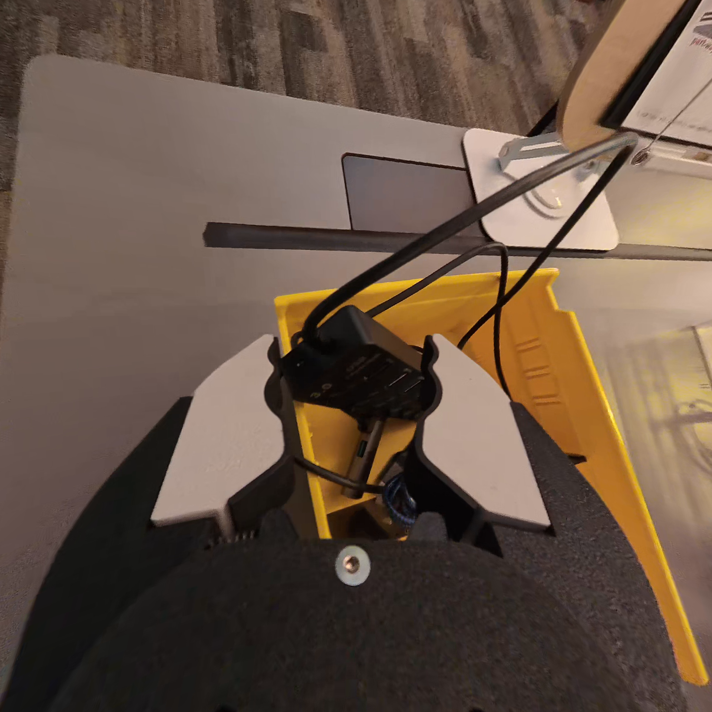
Of the two, pixel (223, 267) and pixel (524, 439), the farther is pixel (223, 267).
The range from the camera to pixel (227, 6) is one thousand two hundred thirty-two millimetres.
Depth comparison of pixel (39, 509) and pixel (52, 180): the farther is pixel (52, 180).
A string stretched from pixel (39, 509) to pixel (52, 180) would measure two hundred forty-seven millimetres.
In this image, the depth of pixel (57, 126) is roughly two hundred forty-nine millimetres.
The distance of pixel (223, 267) from pixel (227, 6) is about one thousand seven hundred twenty-four millimetres.
